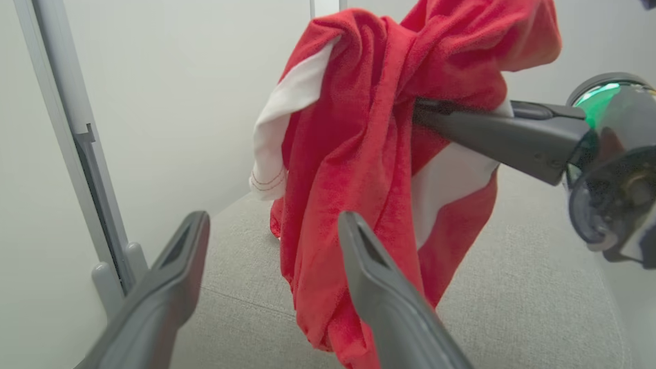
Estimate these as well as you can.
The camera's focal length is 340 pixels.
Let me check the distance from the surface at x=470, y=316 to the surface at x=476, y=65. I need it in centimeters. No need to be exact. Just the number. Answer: 25
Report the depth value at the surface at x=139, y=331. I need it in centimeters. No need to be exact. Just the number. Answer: 6
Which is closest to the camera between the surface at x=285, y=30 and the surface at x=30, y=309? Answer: surface at x=30, y=309
